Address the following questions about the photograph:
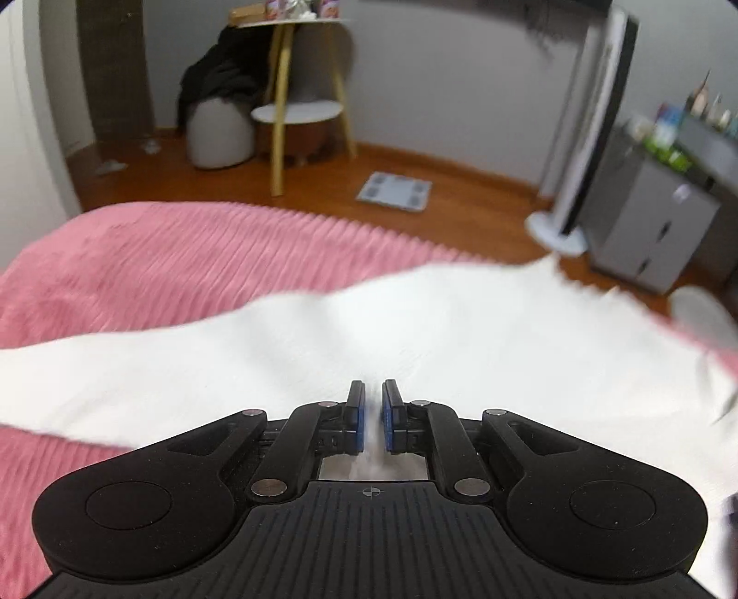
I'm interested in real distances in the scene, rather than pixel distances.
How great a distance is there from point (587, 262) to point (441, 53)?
1.047 m

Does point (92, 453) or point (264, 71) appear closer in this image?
point (92, 453)

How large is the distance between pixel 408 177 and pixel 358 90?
484 millimetres

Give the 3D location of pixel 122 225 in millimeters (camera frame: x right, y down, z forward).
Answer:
(-288, -94, 318)

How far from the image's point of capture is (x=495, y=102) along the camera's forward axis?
47.83 inches

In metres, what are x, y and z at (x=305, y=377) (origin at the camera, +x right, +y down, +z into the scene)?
(-0.040, 0.044, 0.208)

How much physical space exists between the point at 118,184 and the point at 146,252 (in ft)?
5.715

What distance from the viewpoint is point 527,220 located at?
1.302 metres

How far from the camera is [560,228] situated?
3.977 feet

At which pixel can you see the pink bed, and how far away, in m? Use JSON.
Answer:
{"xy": [152, 258], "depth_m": 0.277}

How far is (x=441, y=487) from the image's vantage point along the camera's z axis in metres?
0.065

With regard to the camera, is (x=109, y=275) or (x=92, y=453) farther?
(x=109, y=275)

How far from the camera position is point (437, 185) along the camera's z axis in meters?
1.430

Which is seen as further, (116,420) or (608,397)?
(608,397)

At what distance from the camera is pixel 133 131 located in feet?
6.019

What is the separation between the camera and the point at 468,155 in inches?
56.33

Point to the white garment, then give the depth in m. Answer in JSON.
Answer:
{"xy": [415, 331], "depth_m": 0.239}

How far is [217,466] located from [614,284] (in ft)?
4.660

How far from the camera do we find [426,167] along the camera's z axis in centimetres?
152.9
